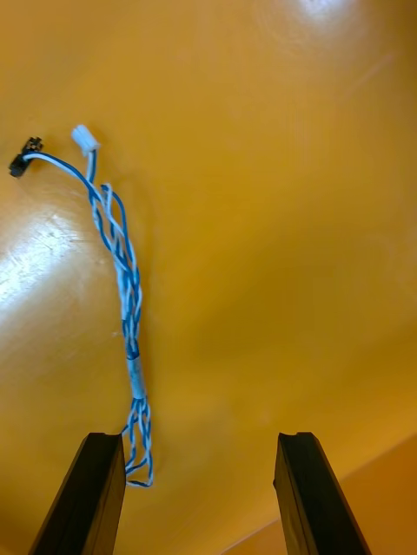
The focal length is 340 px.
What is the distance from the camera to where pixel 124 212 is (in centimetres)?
12.0

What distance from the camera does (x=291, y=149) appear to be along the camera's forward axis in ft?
0.377

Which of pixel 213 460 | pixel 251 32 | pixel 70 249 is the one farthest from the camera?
pixel 213 460

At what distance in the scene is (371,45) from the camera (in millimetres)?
105

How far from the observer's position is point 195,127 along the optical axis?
11.3cm

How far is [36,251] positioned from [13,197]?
0.021 metres

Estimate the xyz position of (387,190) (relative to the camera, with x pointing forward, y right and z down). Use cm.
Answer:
(11.8, 6.5, -3.0)

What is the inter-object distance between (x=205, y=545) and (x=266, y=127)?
198 millimetres

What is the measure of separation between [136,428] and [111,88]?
5.29 inches

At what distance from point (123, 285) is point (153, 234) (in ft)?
0.073

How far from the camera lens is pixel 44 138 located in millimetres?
115

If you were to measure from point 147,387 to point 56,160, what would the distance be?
0.309ft

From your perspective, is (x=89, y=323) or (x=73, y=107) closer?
(x=73, y=107)

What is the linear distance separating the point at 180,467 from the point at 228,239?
11.0 centimetres

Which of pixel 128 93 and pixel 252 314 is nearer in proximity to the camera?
pixel 128 93

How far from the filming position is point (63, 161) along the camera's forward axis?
0.377ft

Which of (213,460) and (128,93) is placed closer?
(128,93)

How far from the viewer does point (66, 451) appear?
157mm

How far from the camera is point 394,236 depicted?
0.403ft

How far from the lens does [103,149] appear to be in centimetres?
11.6

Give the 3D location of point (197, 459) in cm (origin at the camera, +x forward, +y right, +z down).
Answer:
(15.7, -0.2, 8.4)

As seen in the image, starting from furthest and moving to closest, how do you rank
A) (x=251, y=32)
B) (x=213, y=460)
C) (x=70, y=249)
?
(x=213, y=460) → (x=70, y=249) → (x=251, y=32)

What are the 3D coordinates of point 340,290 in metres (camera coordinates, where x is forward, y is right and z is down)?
(0.130, 0.053, 0.005)
